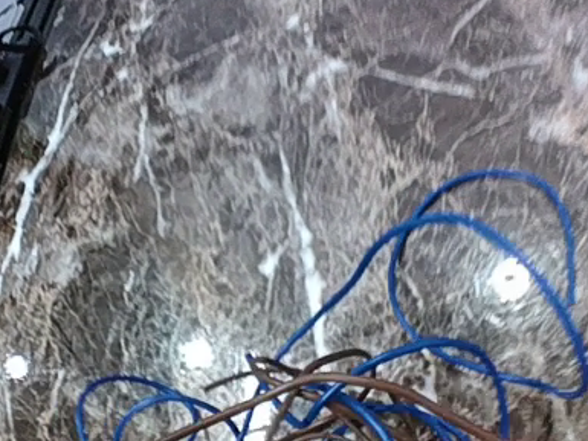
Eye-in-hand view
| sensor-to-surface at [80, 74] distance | 30.0cm. |
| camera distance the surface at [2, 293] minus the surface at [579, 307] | 10.0cm. |
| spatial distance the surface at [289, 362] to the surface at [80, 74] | 23.7cm. |
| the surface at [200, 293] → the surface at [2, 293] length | 12.1cm. |
